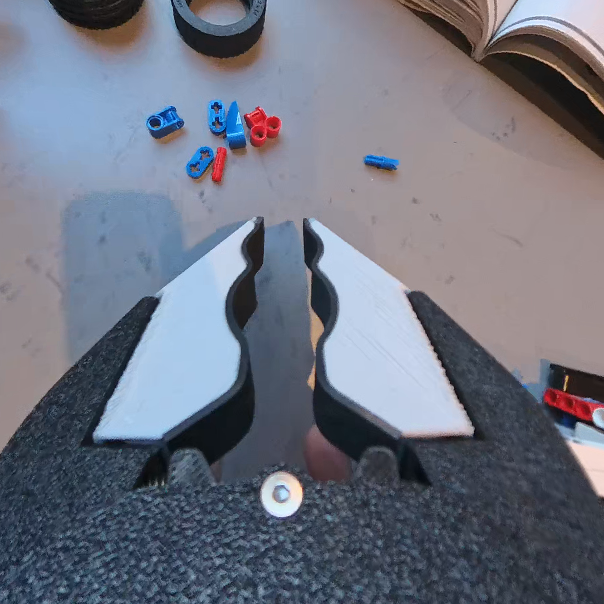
- dist the spot at (578, 275) to the spot at (15, 569) (m): 0.24
- the spot at (138, 297) camera distance (m): 0.16
- depth to the spot at (22, 185) (m): 0.14
- sensor-to-spot at (578, 275) distance (m): 0.20
- range to the spot at (515, 302) (m): 0.19
- the spot at (23, 281) depth (from camera) (m): 0.15
- the spot at (15, 569) camera range (m): 0.05
- point-to-point distance the spot at (22, 185)–the spot at (149, 326) (m): 0.12
